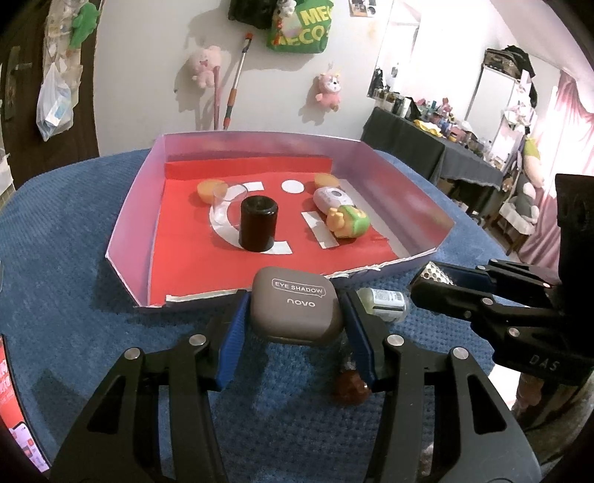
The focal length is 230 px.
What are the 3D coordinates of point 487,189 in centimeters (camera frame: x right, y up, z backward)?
(178.1, 45.1, -153.4)

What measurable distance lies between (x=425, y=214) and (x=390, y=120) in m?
1.347

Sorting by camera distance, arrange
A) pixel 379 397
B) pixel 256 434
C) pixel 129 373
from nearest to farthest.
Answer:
pixel 129 373, pixel 256 434, pixel 379 397

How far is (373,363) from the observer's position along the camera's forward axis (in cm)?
6.9

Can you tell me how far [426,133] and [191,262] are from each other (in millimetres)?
1336

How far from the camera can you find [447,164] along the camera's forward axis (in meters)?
1.036

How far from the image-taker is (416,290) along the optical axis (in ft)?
0.403

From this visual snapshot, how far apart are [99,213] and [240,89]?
3.846 feet

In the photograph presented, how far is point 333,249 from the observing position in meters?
0.241

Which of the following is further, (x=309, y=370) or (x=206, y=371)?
(x=309, y=370)

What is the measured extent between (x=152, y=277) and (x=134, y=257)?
0.099ft

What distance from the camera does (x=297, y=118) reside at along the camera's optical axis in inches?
51.81

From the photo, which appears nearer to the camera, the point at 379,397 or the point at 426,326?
the point at 379,397

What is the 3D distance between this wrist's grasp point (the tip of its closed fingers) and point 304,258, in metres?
0.097

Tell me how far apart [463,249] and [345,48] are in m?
1.406

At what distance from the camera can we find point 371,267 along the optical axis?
7.07 inches

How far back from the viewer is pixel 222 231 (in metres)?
0.231

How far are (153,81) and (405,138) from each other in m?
1.500

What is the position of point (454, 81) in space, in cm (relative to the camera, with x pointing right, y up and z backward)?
(149.1, 146.8, -136.9)

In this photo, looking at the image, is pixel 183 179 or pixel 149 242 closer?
pixel 149 242

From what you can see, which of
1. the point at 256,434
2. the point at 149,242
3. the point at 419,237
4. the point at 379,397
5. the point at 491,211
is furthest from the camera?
the point at 491,211

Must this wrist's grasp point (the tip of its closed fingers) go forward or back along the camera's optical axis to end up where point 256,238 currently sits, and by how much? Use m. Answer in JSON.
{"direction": "forward", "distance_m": 0.079}

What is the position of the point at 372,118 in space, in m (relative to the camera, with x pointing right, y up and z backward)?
(0.557, 0.855, -1.422)

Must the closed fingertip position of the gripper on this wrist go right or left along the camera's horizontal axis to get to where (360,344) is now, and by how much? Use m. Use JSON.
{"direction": "right", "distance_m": 0.027}

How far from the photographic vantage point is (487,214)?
69.64 inches

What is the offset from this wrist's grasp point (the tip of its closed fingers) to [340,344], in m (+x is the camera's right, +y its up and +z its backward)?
(0.036, -0.049, -0.034)

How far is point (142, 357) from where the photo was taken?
6.2cm
